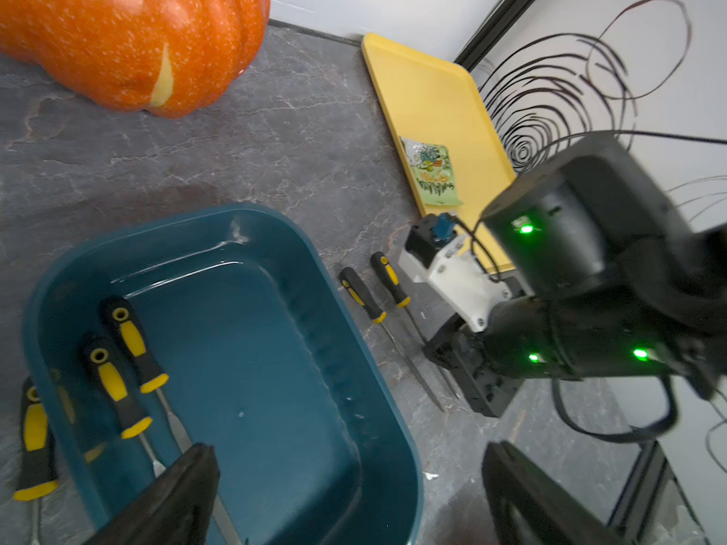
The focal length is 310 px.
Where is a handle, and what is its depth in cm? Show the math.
Pixel: (117, 312)
Edge pixels: (108, 297), (158, 387)
Apparent size = √((158 − 108)² + (387 − 297)²) = 103 px
Real size ≈ 6.5 cm
Distance from the camera = focal length × real size ÷ apparent size = 310 × 6.5 ÷ 103 = 19.6 cm
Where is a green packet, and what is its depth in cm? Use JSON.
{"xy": [428, 156], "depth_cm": 45.2}
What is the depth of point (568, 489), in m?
0.390
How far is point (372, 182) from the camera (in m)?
0.395
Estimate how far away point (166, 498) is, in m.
0.070
